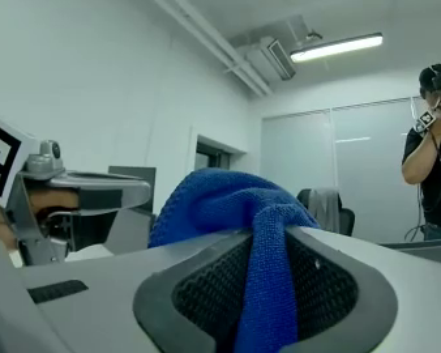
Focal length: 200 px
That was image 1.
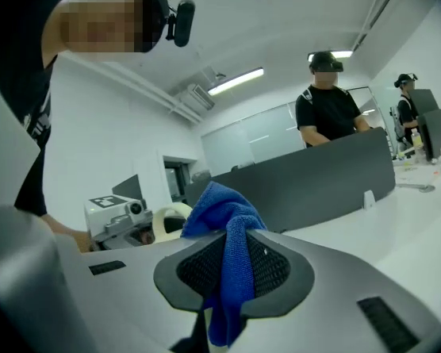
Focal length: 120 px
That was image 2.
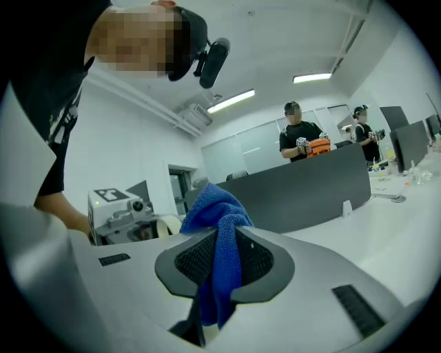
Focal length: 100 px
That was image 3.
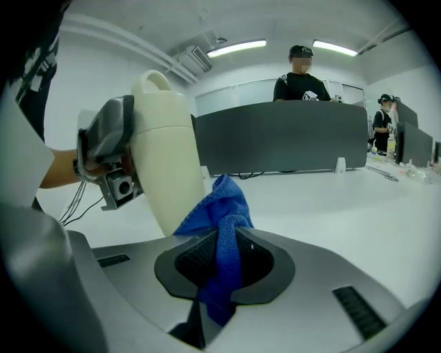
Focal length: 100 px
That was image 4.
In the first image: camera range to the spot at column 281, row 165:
282 cm
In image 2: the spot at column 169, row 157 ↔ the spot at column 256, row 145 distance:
187 cm
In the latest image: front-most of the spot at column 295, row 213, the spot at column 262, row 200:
the spot at column 295, row 213
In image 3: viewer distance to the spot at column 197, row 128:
300 cm
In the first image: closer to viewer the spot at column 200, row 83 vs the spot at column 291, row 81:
the spot at column 200, row 83
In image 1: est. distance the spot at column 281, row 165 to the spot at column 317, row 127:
78 cm
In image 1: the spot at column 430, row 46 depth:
131 cm
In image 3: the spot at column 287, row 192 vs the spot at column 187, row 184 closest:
the spot at column 287, row 192
